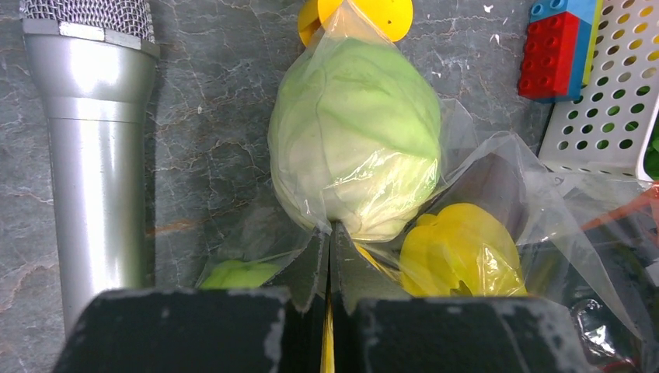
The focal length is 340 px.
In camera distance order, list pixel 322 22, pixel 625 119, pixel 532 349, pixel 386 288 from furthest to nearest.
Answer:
pixel 625 119 > pixel 322 22 > pixel 386 288 > pixel 532 349

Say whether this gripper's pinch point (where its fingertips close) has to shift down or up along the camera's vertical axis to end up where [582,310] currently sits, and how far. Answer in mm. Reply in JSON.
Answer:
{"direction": "down", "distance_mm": 55}

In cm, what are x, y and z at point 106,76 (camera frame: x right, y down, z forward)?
(-8.8, -4.3, 12.8)

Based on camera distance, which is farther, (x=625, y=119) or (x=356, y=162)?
(x=625, y=119)

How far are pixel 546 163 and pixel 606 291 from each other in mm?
150

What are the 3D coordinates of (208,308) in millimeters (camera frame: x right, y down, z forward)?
(-12, 12, 32)

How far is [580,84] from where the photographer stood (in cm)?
28.6

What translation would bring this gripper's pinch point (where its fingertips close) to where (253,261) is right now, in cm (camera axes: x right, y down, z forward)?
(-4.4, 2.3, 4.1)

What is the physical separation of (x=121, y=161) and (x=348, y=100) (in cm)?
10.0

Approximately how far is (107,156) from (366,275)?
4.68 inches

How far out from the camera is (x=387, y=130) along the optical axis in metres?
0.140

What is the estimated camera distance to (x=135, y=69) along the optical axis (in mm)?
135

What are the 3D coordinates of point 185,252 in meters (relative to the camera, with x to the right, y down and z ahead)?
(-0.084, 0.036, 0.189)

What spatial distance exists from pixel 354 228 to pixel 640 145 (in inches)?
9.51

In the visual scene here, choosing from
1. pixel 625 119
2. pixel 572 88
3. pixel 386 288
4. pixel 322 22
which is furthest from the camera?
pixel 572 88

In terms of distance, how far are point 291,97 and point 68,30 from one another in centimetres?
8.2

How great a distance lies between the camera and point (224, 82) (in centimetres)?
18.8

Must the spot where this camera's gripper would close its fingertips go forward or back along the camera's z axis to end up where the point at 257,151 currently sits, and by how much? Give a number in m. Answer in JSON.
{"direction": "forward", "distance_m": 0.051}

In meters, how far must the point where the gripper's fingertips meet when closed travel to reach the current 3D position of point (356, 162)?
0.034

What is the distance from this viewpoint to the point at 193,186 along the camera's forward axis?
0.187m

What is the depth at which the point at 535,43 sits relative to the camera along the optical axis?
11.24 inches

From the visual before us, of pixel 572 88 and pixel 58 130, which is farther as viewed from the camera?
pixel 572 88

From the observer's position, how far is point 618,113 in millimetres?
262

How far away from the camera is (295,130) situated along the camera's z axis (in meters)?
0.141

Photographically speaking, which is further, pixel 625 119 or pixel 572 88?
pixel 572 88

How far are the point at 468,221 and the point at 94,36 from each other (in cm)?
17.7

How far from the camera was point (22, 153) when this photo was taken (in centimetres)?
15.3
